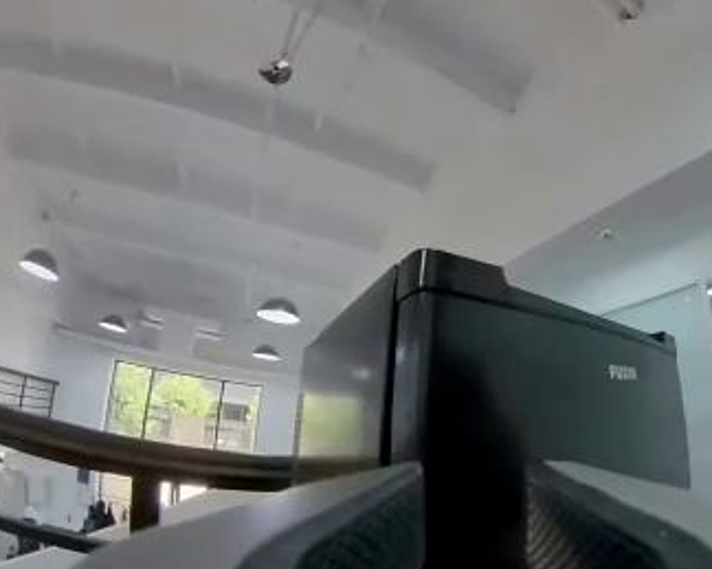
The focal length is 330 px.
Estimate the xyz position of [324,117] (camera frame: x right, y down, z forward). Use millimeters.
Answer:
(-376, -1622, 3234)

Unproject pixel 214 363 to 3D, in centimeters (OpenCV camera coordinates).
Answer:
(-295.9, 155.9, 698.9)

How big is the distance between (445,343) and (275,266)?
19.109ft

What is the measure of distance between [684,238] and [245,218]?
5386 millimetres

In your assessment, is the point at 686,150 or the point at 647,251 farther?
the point at 647,251

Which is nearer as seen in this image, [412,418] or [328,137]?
[412,418]

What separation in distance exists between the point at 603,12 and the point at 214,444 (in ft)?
28.132

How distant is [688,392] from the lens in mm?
1919

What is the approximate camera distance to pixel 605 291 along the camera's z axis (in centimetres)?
315.6

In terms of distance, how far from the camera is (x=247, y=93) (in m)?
3.100

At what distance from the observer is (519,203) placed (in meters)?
2.076

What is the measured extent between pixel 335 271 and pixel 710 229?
17.629 ft

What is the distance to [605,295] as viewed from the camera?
3.145m

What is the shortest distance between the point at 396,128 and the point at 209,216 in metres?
2.923

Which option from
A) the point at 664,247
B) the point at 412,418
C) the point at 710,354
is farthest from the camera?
the point at 664,247

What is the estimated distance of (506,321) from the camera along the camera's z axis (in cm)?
20.6

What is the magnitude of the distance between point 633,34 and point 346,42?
2070 mm

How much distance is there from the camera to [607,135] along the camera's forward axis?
1.419m

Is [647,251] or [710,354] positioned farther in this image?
[647,251]

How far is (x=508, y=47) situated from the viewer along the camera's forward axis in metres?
2.070

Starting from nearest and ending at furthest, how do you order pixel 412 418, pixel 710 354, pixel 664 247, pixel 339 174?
pixel 412 418 < pixel 710 354 < pixel 664 247 < pixel 339 174

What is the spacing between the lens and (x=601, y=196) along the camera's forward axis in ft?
4.576

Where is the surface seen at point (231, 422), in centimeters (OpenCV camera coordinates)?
(-269.7, 278.6, 688.4)
